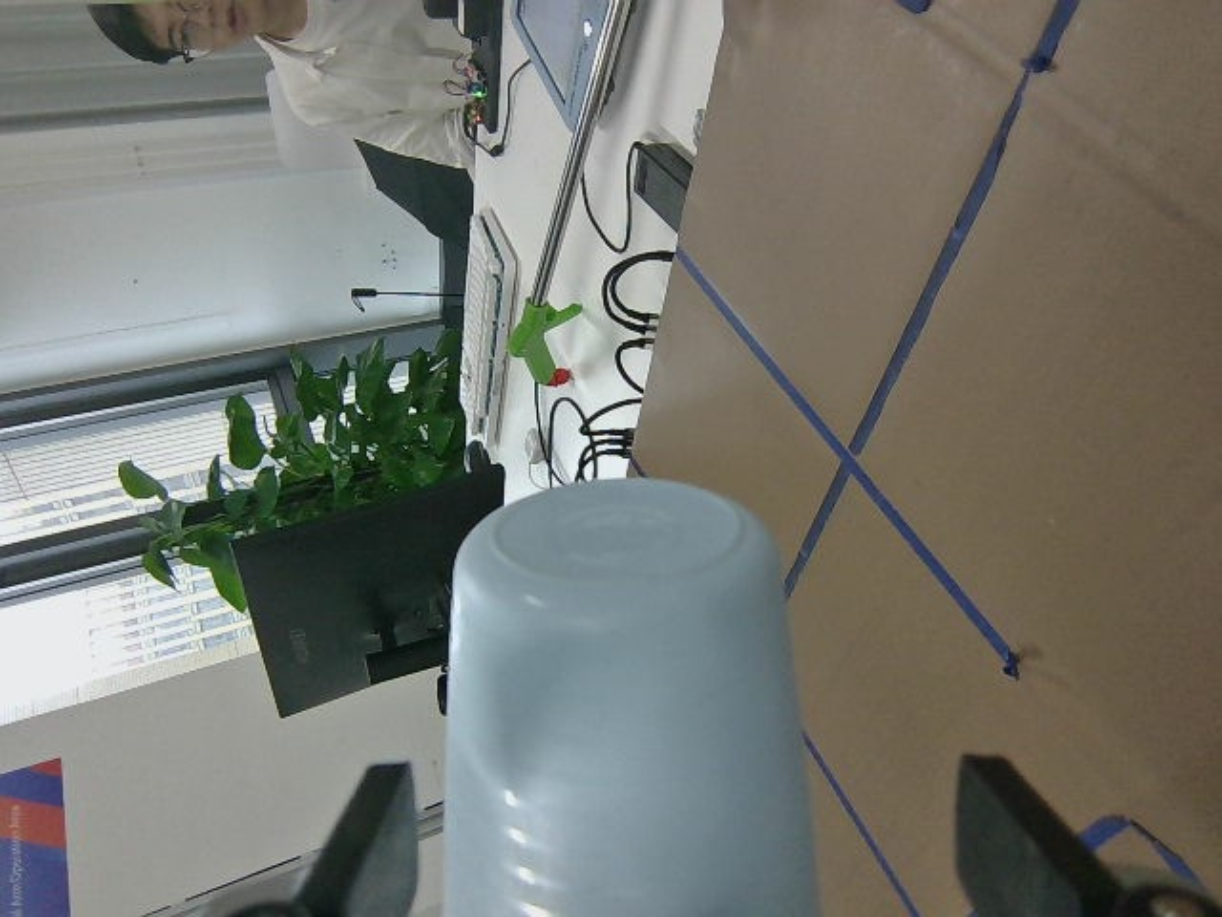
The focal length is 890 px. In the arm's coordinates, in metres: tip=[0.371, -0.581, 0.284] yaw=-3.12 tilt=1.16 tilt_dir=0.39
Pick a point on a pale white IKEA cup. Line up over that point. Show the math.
Pale white IKEA cup: pixel (625, 778)
Where the gripper would land: (680, 778)
Error right in the image ≈ 0.006 m, after correcting for the viewing angle (in raw pixels, the point is left of the landing spot)
Error up in the image ≈ 0.012 m
Image right, in the arm's axes = (cos(yaw), sin(yaw)) = (cos(-3.12), sin(-3.12)) = (-1.000, -0.022)
Image up, in the arm's axes = (-sin(yaw), cos(yaw)) = (0.022, -1.000)
Move = error right × image right + error up × image up = 0.006 × (-1.000, -0.022) + 0.012 × (0.022, -1.000) = (-0.006, -0.012) m
New position = tip + move = (0.371, -0.581) + (-0.006, -0.012) = (0.365, -0.593) m
Length of the move = √((-0.006)² + (-0.012)²) = 0.013 m
Lined up before the move (within 0.02 m)? 0.013 < 0.02, so yes
